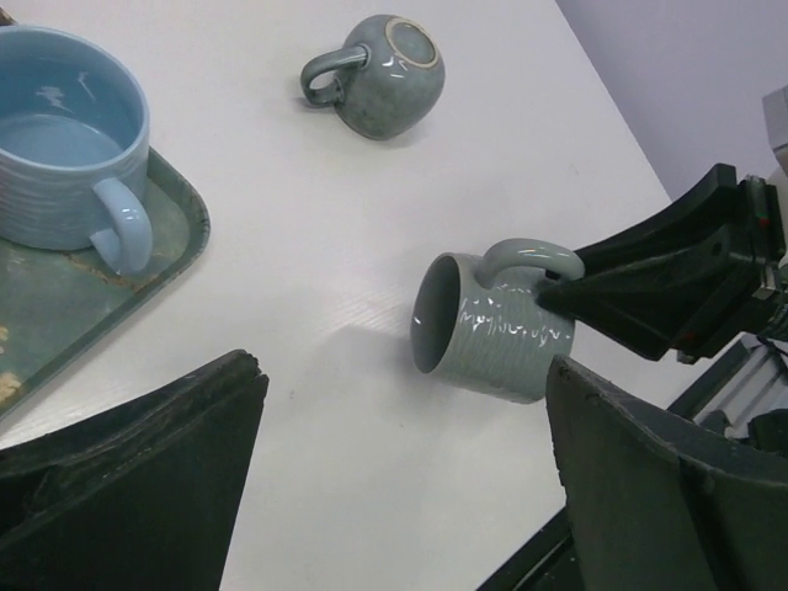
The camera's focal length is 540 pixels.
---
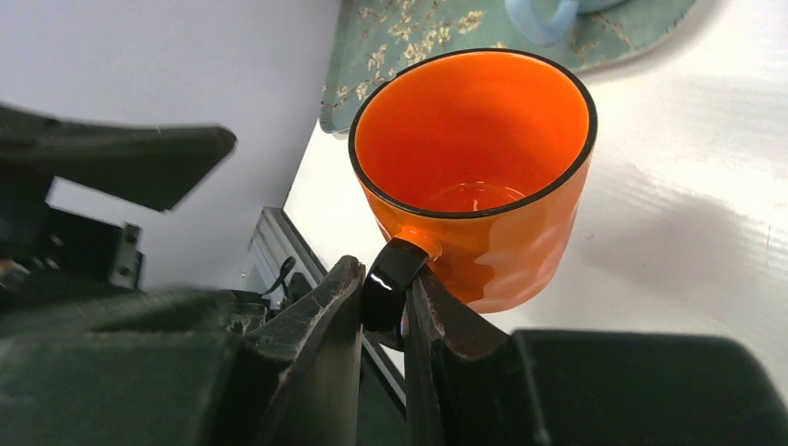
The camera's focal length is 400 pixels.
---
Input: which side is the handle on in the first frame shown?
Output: Left.
